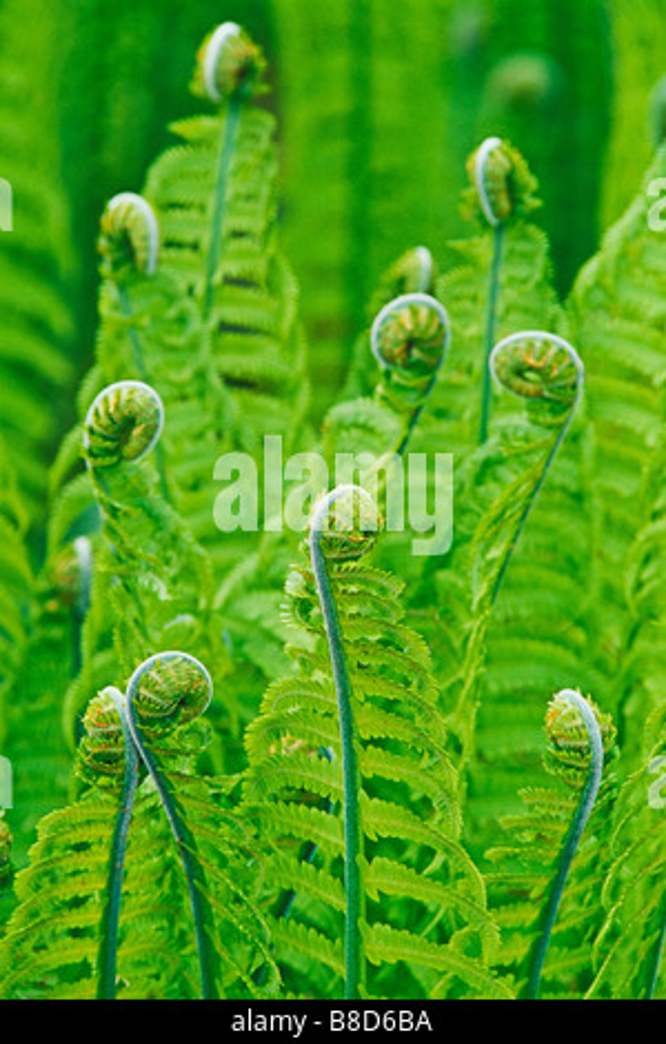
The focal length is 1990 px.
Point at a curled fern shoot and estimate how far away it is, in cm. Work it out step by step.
Location: (347, 545)
Opposite edges: (338, 487), (356, 998)
Size in pixels = √((356 − 338)² + (998 − 487)²) = 511 px
Actual size ≈ 21.3 cm
Distance from the camera = focal length × actual size / size in pixels = 1990 × 21.3 / 511 = 82.9 cm
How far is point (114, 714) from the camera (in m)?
0.852
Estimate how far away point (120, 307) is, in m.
1.101
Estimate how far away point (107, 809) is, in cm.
87.8
